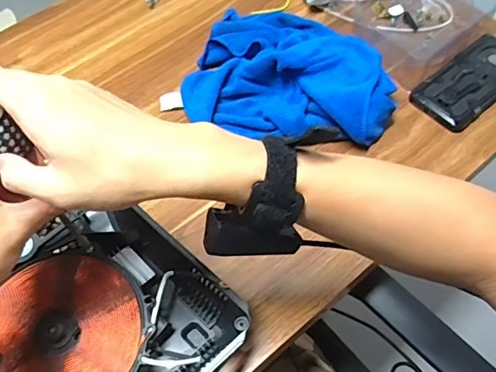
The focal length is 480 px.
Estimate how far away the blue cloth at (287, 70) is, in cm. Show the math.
Edges: (197, 60), (393, 117)
True span ≈ 25.5 cm
Apparent span = √((393 - 197)² + (117 - 60)²) = 204 px
Depth = focal length × true span / apparent span = 480 × 25.5 / 204 = 60.0 cm
